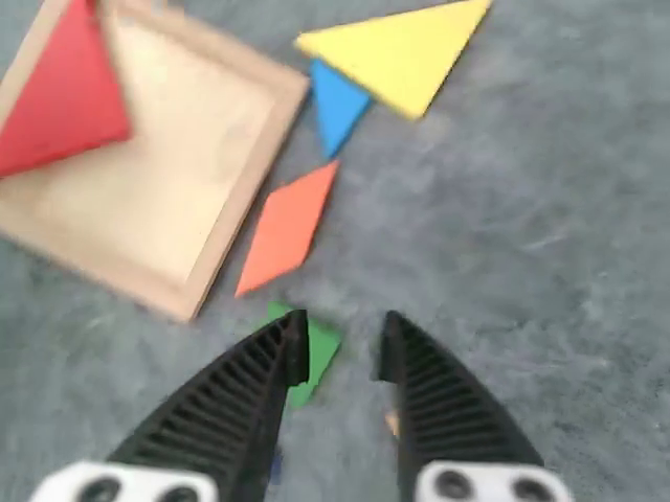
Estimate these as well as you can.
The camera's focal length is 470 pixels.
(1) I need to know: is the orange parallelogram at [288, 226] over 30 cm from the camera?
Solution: no
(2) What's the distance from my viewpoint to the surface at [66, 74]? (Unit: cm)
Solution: approximately 21.1 cm
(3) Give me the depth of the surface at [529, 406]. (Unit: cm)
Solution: approximately 23.2 cm
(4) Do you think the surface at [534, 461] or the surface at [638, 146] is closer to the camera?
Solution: the surface at [534, 461]
